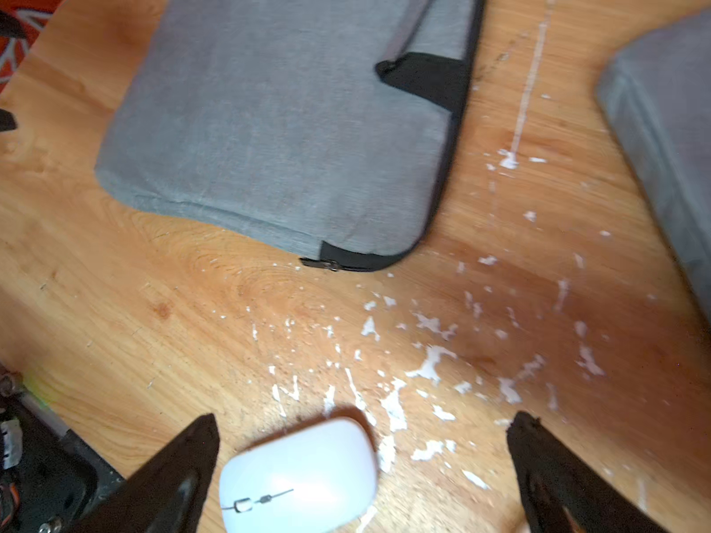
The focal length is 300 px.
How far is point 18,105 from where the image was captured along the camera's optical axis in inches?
14.90

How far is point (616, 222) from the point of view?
0.206 m

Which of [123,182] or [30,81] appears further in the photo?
[30,81]

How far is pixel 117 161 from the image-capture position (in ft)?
0.936

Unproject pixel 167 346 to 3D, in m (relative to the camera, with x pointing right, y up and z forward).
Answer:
(-0.163, -0.064, 0.267)

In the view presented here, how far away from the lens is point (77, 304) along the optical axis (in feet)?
0.978

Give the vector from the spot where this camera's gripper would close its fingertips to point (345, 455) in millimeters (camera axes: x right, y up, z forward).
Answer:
(-11, -66, 102)

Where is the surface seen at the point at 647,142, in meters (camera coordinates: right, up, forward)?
(0.192, 0.076, 0.187)

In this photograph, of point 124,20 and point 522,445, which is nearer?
point 522,445

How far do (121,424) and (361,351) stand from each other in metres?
0.214

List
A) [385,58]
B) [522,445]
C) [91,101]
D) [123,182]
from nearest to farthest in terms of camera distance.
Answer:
[522,445], [385,58], [123,182], [91,101]

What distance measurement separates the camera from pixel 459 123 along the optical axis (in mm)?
230

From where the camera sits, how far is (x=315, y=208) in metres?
0.228

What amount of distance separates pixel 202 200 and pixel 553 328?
0.282m

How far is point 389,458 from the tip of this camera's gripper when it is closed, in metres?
0.138

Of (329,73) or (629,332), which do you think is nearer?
(629,332)

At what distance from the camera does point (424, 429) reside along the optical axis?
0.208 meters

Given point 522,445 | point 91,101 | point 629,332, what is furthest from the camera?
point 91,101

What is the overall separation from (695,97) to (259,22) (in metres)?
0.330

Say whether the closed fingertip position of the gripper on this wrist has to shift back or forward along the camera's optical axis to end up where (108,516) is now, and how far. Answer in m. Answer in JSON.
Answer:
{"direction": "back", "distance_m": 0.033}

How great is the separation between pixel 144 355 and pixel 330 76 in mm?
273

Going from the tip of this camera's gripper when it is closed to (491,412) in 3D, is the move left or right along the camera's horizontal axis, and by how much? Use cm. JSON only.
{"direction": "right", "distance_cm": 8.8}

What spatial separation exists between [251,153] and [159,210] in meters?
0.099

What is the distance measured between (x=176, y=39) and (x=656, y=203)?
42.6cm

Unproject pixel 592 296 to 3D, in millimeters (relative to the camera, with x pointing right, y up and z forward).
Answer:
(165, -19, 201)

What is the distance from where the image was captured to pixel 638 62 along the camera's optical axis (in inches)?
7.47

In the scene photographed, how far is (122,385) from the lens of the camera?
26.9 centimetres
